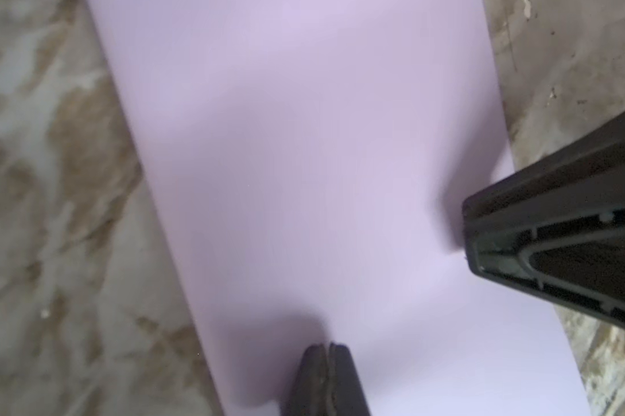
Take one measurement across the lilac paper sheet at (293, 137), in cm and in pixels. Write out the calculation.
Real span ≈ 9.4 cm
Endpoints: (146, 173), (497, 89)
Apparent span = √((497 − 146)² + (173 − 89)²) = 361 px
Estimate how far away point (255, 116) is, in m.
0.088
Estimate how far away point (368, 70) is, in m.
0.097
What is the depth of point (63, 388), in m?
0.078
